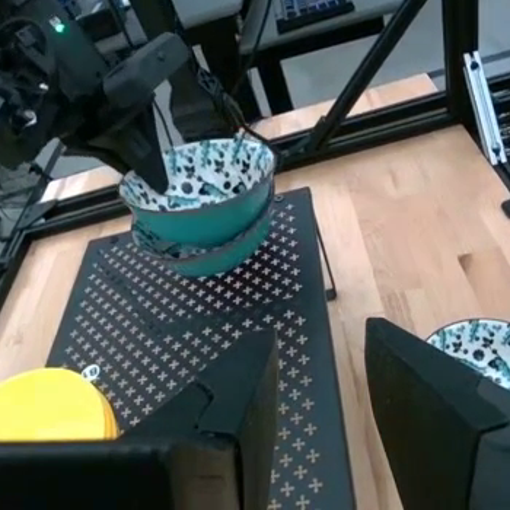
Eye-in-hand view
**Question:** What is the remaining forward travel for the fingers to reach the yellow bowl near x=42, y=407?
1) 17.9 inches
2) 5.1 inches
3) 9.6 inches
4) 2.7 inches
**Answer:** 2

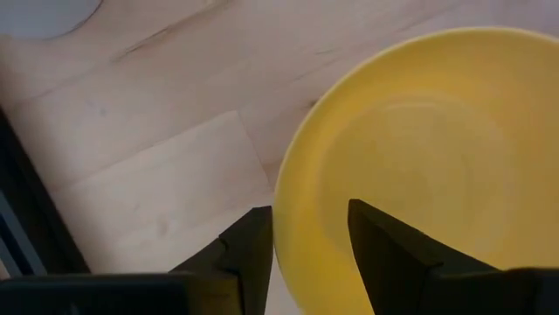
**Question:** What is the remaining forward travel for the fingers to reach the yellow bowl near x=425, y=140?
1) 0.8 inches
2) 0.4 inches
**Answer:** 1

